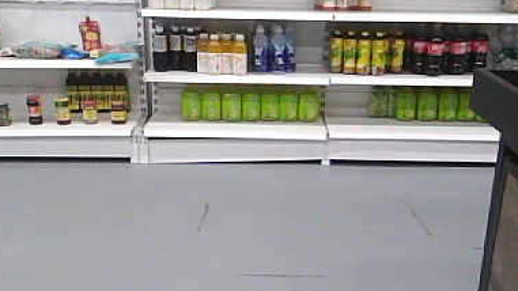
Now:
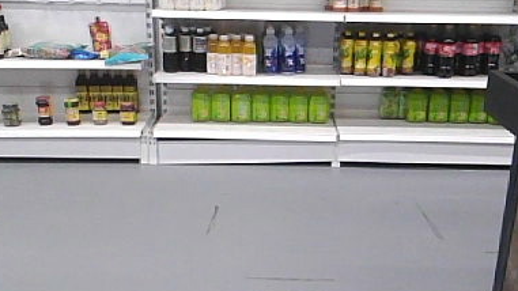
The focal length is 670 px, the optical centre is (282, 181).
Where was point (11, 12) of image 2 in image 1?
[1, 12]
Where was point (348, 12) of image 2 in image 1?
[337, 12]
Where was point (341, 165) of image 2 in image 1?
[331, 163]
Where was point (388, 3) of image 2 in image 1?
[376, 2]
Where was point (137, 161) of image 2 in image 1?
[128, 160]
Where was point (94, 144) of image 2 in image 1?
[84, 144]
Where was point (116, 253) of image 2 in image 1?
[107, 251]
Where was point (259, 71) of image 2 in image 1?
[249, 70]
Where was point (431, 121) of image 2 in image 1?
[420, 119]
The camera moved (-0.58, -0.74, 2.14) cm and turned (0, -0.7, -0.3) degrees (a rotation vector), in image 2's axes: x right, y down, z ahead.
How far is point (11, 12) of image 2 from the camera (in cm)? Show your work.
Match in image 1: (1, 12)
Lens distortion: small
Without the rotation = (1, 12) rotated by (0, 0.7, 0.3) degrees = (11, 11)
Parallax in y = 11 - 12 = -1 px, too small to triangulate
Depth by eye ≈ 334.9 cm
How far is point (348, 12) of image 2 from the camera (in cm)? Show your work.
Match in image 1: (337, 12)
Lens distortion: small
Without the rotation = (337, 12) rotated by (0, 0.7, 0.3) degrees = (346, 12)
Parallax in x = 346 - 348 = -2 px, too small to triangulate
Depth by eye ≈ 313.7 cm
